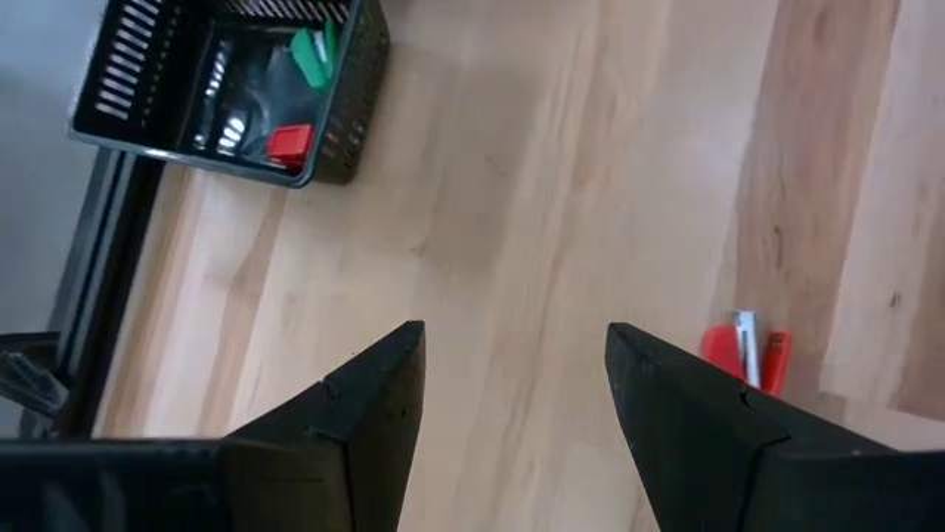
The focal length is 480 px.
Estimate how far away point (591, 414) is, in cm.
20.8
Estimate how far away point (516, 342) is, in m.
0.22
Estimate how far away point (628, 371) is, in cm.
9.4
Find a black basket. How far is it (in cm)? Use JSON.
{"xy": [195, 86], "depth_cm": 28.9}
